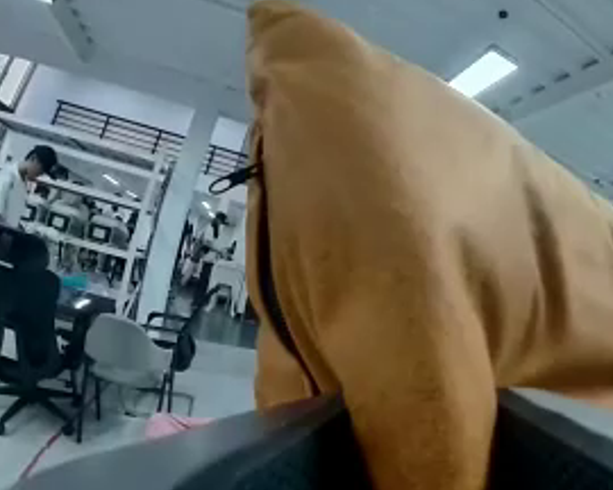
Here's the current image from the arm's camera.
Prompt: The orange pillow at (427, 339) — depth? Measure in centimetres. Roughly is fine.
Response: 7 cm

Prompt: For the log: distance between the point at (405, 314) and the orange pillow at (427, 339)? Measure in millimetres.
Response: 8 mm

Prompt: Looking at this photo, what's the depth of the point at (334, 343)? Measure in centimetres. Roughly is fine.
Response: 9 cm

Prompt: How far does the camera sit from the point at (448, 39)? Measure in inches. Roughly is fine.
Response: 75 in

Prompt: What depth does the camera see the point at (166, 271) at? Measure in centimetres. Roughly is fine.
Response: 343 cm

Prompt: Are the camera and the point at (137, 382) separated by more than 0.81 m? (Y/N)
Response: Y

